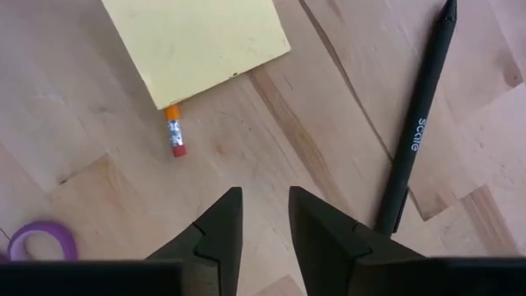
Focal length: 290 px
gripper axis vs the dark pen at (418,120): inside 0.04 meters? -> no
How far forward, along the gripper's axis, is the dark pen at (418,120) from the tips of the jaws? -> 5.7 centimeters
